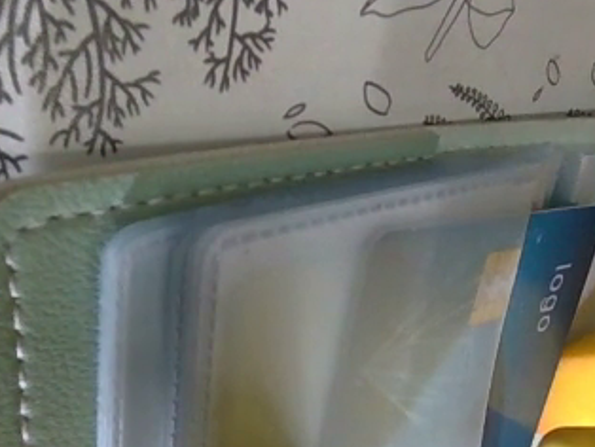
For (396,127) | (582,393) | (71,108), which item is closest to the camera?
(71,108)

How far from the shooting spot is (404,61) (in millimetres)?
90

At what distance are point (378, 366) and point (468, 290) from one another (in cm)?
1.8

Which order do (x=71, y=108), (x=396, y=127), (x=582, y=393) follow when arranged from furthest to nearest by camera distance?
1. (x=582, y=393)
2. (x=396, y=127)
3. (x=71, y=108)

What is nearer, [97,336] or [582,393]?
[97,336]

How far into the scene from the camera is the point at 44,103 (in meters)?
0.065

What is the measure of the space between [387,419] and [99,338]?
0.043 meters

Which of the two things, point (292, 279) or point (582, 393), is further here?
point (582, 393)

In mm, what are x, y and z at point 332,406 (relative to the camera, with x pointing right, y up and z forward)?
(4, -23, 90)

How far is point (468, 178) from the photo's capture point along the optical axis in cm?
9.4

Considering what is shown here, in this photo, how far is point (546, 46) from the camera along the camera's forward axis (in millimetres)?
106

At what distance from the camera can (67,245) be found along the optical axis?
0.068m

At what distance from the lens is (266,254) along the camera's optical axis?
76 mm

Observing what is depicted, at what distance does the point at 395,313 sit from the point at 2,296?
0.047 meters

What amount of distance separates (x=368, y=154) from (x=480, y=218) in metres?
0.019

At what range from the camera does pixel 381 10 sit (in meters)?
0.085

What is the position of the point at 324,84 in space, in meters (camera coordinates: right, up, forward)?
(0.003, 0.015, 0.083)

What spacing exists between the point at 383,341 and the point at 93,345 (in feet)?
0.120

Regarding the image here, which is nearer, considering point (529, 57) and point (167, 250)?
point (167, 250)

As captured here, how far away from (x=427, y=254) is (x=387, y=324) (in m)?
0.010

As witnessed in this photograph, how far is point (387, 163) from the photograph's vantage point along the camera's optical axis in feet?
0.299

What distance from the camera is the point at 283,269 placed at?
78 millimetres

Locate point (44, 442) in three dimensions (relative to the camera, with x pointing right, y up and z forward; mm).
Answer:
(-25, -22, 73)
